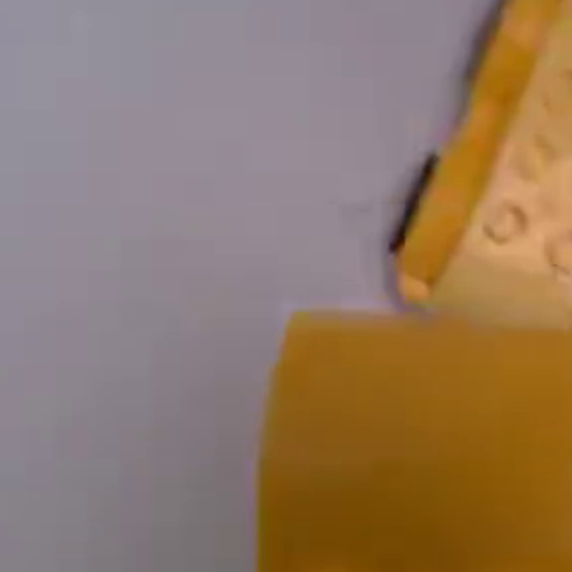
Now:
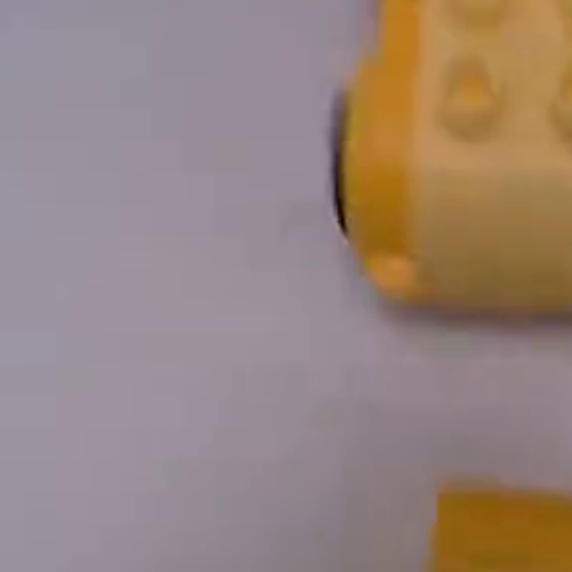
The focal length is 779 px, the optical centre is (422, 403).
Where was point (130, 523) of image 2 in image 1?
[159, 374]
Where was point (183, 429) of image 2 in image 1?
[217, 322]
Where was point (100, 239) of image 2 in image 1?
[192, 157]
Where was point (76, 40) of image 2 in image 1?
out of view
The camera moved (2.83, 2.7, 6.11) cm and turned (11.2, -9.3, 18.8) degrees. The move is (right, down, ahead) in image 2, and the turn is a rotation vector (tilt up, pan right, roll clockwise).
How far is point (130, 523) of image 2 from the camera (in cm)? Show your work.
Match in image 1: (159, 374)
Lens distortion: small
Without the rotation = (159, 374) rotated by (-11.2, 9.3, -18.8) degrees = (317, 588)
Disparity in x = 317 - 130 = 187 px
Pixels from centre = 317 - 422 = -105 px
Depth = (focal length × move right - pixels from centre × move ahead) / disparity = (779 × 2.83 - (-105) × 6.11) / 187 = (2204.57 - (-641.55)) / 187 = 2846.12 / 187 = 15.2 cm
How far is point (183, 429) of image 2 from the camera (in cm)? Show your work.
Match in image 1: (217, 322)
Lens distortion: small
Without the rotation = (217, 322) rotated by (-11.2, 9.3, -18.8) degrees = (355, 521)
Disparity in x = 355 - 183 = 172 px
Pixels from centre = 355 - 422 = -67 px
Depth = (focal length × move right - pixels from centre × move ahead) / disparity = (779 × 2.83 - (-67) × 6.11) / 172 = (2204.57 - (-409.37)) / 172 = 2613.94 / 172 = 15.2 cm
